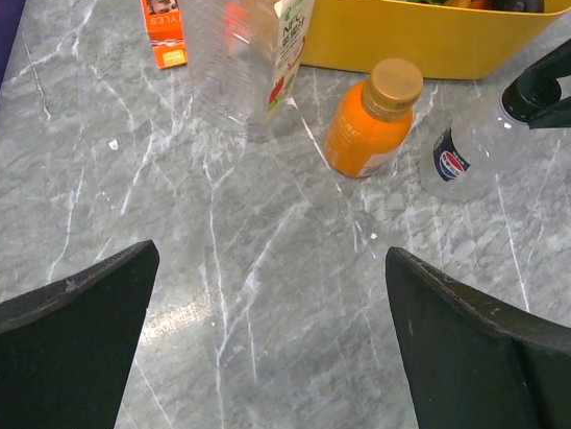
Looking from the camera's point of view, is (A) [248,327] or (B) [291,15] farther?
(A) [248,327]

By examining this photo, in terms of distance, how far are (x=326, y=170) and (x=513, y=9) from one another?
0.718 feet

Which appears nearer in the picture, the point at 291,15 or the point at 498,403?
the point at 498,403

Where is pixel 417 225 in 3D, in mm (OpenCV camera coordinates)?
(127, 11, 392)

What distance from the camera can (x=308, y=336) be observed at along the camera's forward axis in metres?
0.352

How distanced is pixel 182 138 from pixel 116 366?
301 millimetres

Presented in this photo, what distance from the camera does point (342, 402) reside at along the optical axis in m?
0.340

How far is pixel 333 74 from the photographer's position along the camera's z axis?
432 millimetres

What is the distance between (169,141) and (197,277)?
5.23 inches

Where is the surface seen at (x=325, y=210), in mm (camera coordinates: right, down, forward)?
(38, -4, 386)

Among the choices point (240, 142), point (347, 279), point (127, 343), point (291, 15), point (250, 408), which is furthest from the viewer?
point (240, 142)

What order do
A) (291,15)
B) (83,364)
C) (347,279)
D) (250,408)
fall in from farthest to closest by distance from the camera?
1. (347,279)
2. (250,408)
3. (291,15)
4. (83,364)

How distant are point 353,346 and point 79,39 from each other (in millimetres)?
401

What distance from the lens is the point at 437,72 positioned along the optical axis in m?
0.420

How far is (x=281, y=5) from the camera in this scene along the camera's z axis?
25.0 centimetres

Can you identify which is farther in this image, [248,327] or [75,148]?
[75,148]

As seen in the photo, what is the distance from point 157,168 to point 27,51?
0.183 metres

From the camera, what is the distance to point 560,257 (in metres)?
0.399

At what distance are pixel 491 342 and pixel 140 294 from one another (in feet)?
0.344

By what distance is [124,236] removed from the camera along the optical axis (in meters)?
0.358

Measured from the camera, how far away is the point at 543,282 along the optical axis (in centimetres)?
39.0

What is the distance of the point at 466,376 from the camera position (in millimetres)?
90

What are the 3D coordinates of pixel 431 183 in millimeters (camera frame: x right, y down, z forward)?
(139, -30, 387)
